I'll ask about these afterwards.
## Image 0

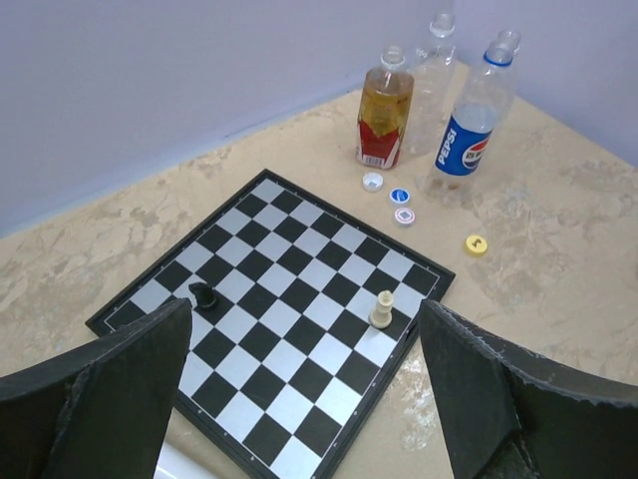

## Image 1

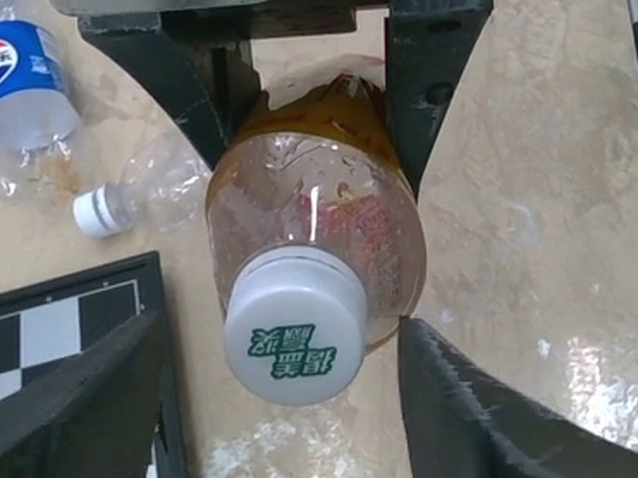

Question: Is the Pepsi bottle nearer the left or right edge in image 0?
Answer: right

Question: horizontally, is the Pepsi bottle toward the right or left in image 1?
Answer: left

